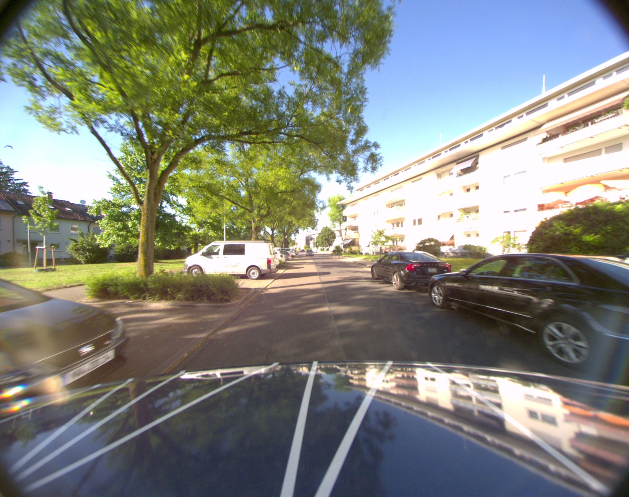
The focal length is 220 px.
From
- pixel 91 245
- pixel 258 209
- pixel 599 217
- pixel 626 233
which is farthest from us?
pixel 91 245

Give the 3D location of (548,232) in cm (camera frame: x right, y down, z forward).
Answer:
(866, -69, 821)

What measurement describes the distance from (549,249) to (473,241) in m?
20.5

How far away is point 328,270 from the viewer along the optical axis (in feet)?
51.2

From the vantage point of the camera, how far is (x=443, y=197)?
29.6 meters

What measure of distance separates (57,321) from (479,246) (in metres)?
26.6

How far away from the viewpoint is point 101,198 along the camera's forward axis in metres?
20.4

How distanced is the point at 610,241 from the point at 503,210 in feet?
60.1

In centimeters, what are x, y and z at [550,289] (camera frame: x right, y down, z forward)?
(325, 53, 306)

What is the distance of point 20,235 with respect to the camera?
90.0 feet

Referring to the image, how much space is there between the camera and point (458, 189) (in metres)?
26.4

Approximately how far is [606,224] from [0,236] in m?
48.8

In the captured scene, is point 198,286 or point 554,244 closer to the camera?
point 198,286

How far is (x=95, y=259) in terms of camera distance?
80.2 ft

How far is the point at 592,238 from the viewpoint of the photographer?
23.1 feet

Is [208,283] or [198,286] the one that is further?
[208,283]

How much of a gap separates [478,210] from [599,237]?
2259 centimetres

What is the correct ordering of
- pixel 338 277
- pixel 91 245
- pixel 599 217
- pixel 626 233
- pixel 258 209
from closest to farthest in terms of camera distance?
pixel 626 233 < pixel 599 217 < pixel 338 277 < pixel 258 209 < pixel 91 245

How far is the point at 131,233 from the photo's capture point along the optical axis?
2207cm

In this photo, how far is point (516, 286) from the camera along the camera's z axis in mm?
3453

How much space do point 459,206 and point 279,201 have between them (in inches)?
866

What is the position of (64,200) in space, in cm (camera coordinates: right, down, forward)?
(-3948, -788, 3474)

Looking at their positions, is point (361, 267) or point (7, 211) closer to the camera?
point (361, 267)
